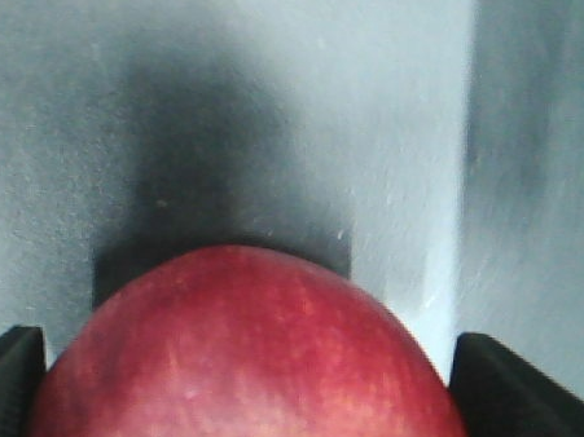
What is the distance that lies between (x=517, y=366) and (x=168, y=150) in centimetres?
7.4

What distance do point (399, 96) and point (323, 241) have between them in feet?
0.110

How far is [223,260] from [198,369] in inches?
1.00

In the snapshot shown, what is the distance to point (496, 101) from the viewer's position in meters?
0.133

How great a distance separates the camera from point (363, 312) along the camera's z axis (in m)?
0.099

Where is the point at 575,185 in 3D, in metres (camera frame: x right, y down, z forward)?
(0.060, -0.007, 0.142)

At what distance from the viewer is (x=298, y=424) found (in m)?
0.083

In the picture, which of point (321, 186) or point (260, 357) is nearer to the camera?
point (260, 357)

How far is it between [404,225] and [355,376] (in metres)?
0.057

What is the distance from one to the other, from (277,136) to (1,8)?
5.6 centimetres

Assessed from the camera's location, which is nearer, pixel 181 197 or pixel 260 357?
pixel 260 357

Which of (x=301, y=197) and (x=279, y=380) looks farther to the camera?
(x=301, y=197)

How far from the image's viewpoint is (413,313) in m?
0.147

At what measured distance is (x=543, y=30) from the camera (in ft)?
0.426

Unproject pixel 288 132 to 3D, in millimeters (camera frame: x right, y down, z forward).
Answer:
(-1, -17, 129)

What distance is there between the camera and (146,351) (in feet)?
0.290

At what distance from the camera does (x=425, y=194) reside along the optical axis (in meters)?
0.138

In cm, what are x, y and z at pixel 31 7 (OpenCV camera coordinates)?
(-4.7, -3.8, 11.5)

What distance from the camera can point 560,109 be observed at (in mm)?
136

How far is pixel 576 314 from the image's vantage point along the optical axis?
15.3cm

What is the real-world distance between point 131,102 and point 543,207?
0.292ft
